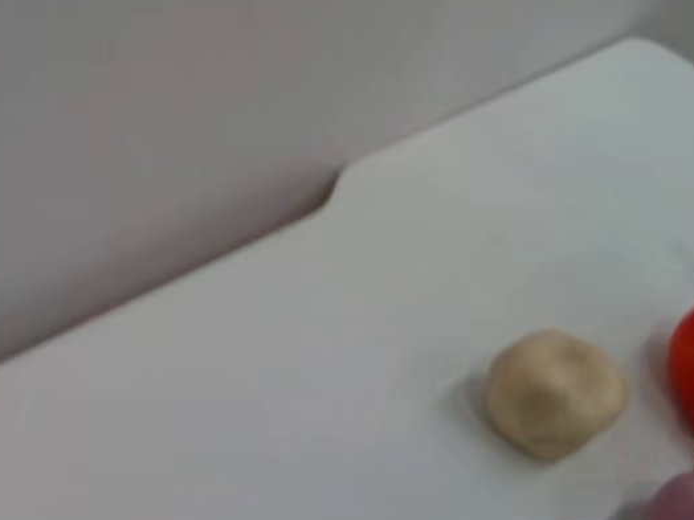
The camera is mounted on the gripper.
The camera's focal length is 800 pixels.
[request] depth from camera for the spot at pixel (43, 417)
[reply] 350 mm.
[request] distance from camera to the spot at pixel (237, 267)?
[reply] 435 mm.
[request] What depth would a depth sensor at the camera report for the spot at pixel (484, 36)?
[reply] 534 mm.
[request] Is the spot at pixel (69, 68) or is the spot at pixel (502, 41) the farther one from the camera?
[reply] The spot at pixel (502, 41).
